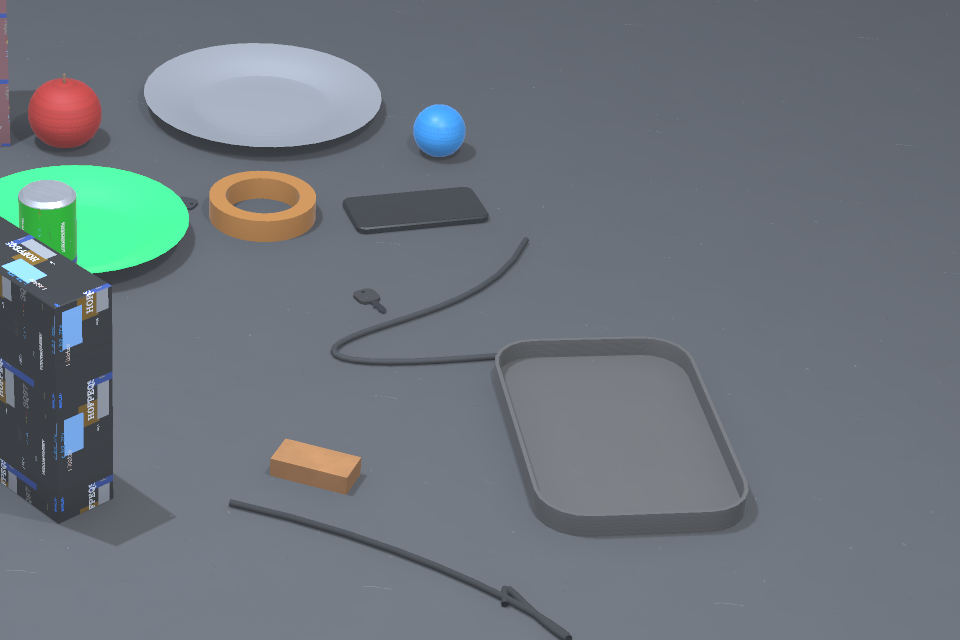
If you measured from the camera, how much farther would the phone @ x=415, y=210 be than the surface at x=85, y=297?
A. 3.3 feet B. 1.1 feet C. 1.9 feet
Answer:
C. 1.9 feet
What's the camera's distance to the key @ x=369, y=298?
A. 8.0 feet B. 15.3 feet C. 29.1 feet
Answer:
A. 8.0 feet
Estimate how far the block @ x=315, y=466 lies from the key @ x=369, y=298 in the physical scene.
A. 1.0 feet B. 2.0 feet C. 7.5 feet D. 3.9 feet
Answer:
A. 1.0 feet
